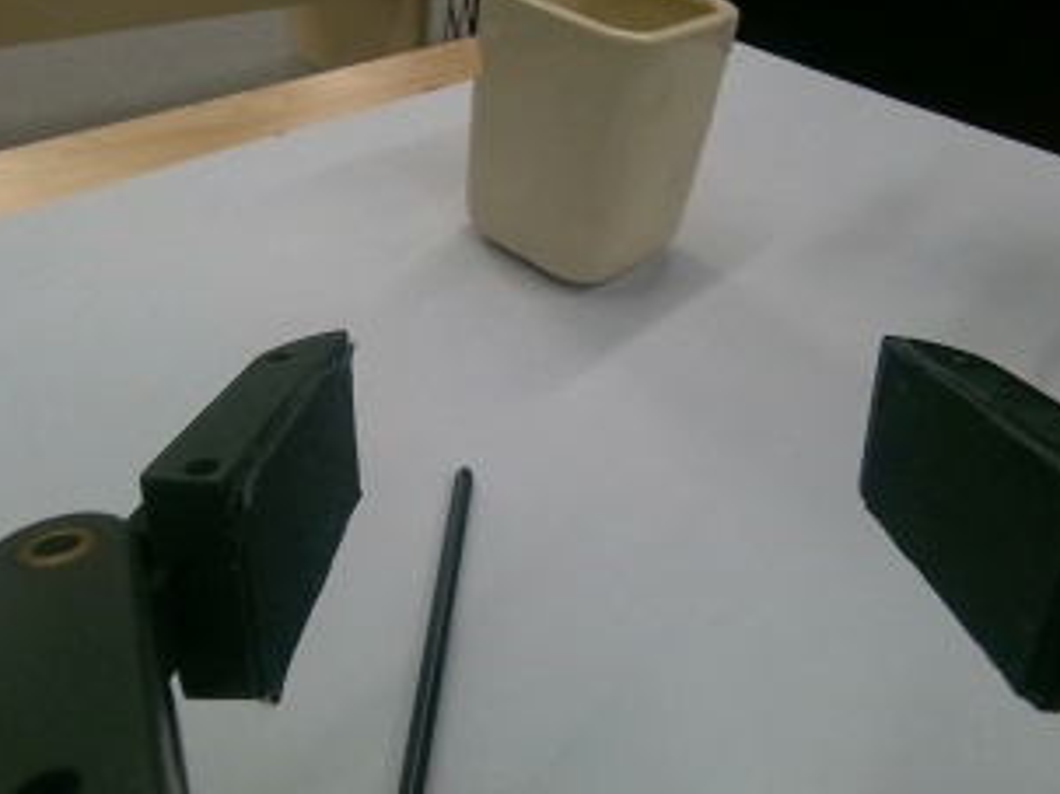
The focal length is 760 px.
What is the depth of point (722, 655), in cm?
20.9
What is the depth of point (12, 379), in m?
0.252
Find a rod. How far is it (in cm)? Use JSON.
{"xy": [435, 648], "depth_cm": 19.7}
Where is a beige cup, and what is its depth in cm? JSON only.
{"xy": [603, 40], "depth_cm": 26.0}
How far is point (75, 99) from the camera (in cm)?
176.5
